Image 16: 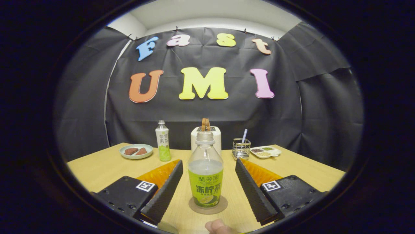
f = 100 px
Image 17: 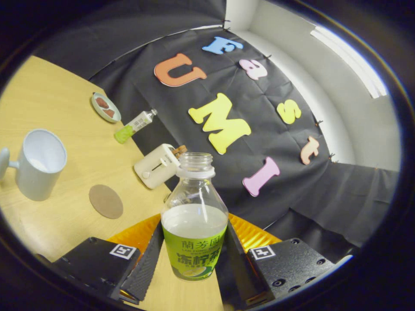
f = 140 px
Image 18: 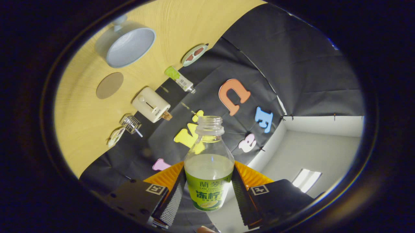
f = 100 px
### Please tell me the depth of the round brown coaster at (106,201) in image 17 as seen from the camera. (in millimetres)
253 millimeters

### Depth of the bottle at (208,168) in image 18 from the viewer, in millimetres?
97 millimeters

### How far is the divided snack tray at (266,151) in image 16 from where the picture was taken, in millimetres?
484 millimeters

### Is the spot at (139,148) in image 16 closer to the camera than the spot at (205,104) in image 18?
Yes

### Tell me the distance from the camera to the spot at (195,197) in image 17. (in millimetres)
109 millimeters

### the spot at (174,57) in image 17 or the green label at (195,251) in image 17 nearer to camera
The green label at (195,251) in image 17

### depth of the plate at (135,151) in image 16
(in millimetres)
475 millimeters

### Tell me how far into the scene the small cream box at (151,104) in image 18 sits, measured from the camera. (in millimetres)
430 millimeters

